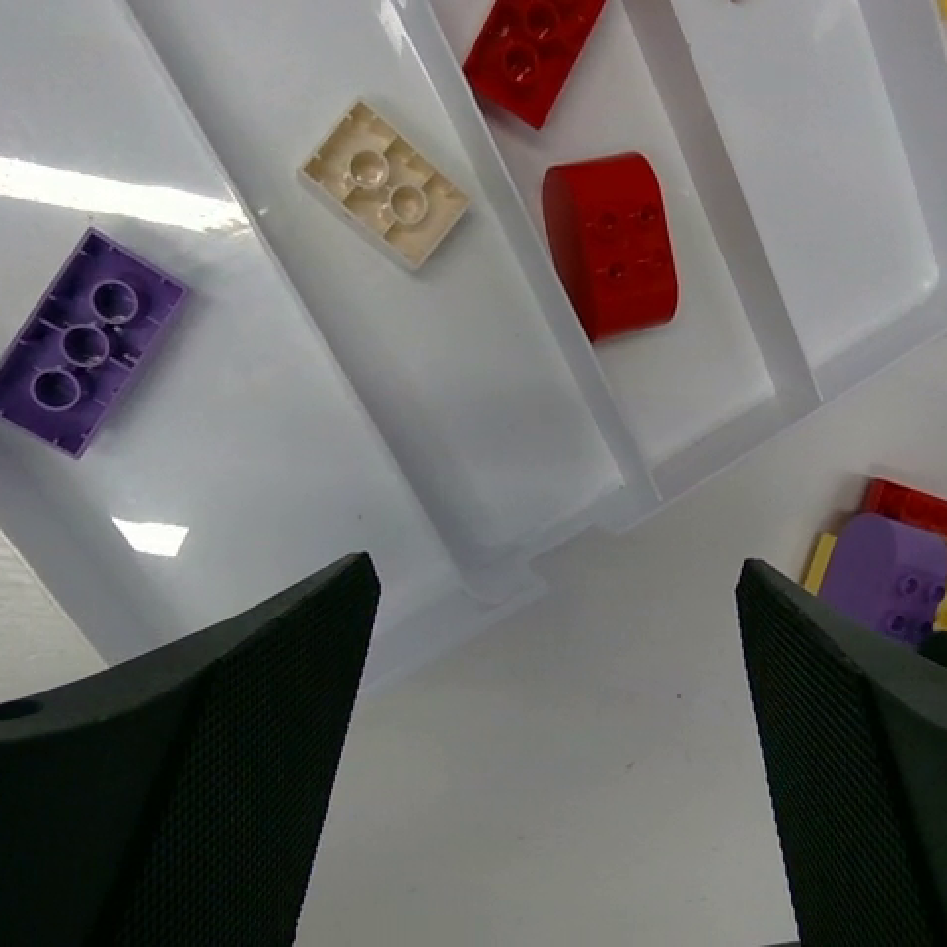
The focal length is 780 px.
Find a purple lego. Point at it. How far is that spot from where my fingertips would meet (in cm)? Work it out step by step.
Where the fingertips would meet: pixel (552, 570), depth ≈ 14.9 cm
Purple lego: pixel (83, 344), depth ≈ 23.6 cm
Ahead = object depth - fingertip depth = 23.6 - 14.9 = 8.7 cm
Right of the fingertips ≈ -14.8 cm
Down from the fingertips ≈ -5.9 cm
Straight-line distance = sqrt(ahead^2 + right^2 + down^2) = sqrt(8.7^2 + (-14.8)^2 + (-5.9)^2) = 18.2 cm
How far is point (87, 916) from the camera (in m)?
0.07
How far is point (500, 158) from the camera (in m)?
0.25
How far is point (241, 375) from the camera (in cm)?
26.7
